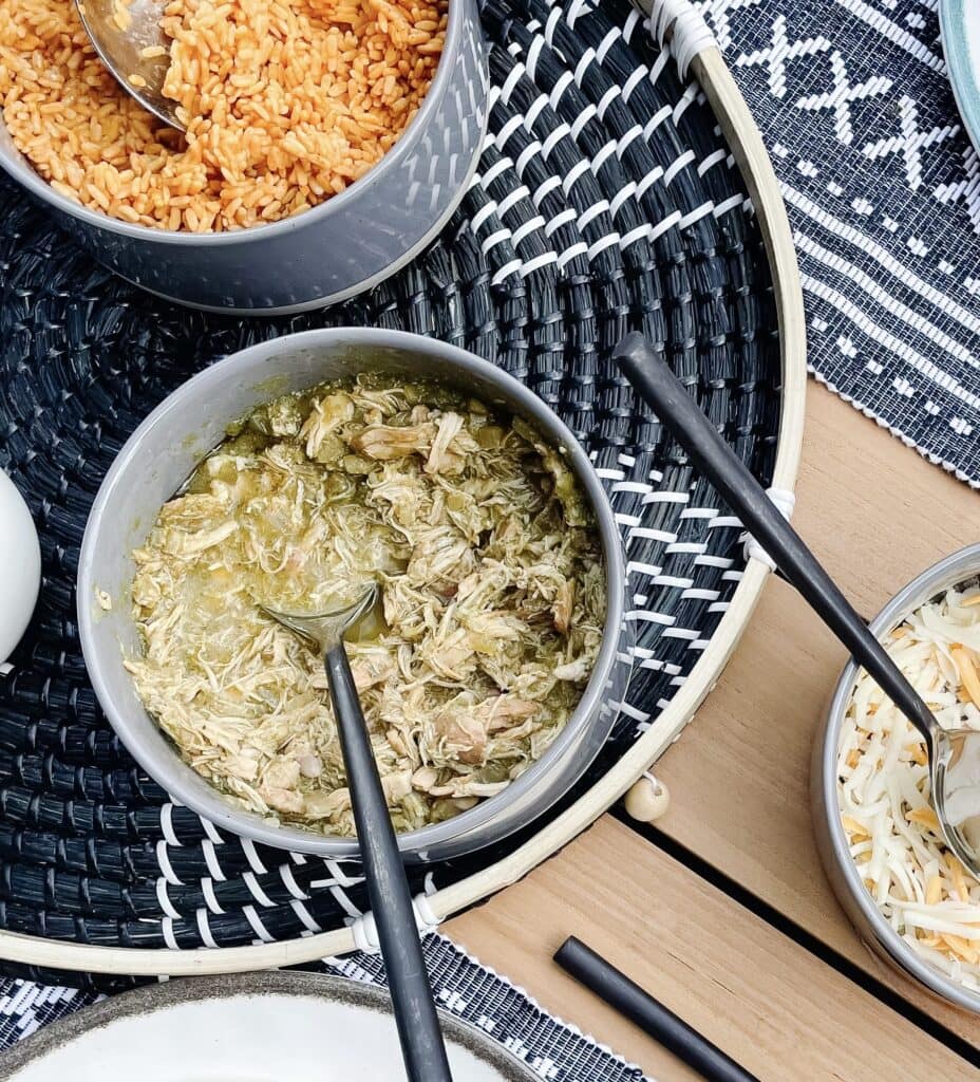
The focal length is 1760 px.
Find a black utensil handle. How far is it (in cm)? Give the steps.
Location: (762, 520)
Opposite edges: (623, 341), (931, 730)
Apparent size = sqrt((931 - 623)^2 + (730 - 341)^2) = 496 px
Real size: about 12.9 cm
Distance = focal length * real size / apparent size = 1760 * 12.9 / 496 = 45.8 cm
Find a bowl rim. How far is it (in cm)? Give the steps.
Location: (427, 833)
Opposite edges: (93, 682), (617, 526)
Apparent size = sqrt((617 - 93)^2 + (682 - 526)^2) = 547 px
Real size: about 15.2 cm
Distance = focal length * real size / apparent size = 1760 * 15.2 / 547 = 48.9 cm
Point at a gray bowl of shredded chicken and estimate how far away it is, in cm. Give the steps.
Location: (328, 528)
Opposite edges: (91, 515), (627, 671)
Apparent size = sqrt((627 - 91)^2 + (671 - 515)^2) = 558 px
Real size: about 16.4 cm
Distance = focal length * real size / apparent size = 1760 * 16.4 / 558 = 51.7 cm
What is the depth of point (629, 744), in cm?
53.8
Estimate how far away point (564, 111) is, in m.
0.553
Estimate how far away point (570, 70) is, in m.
0.553
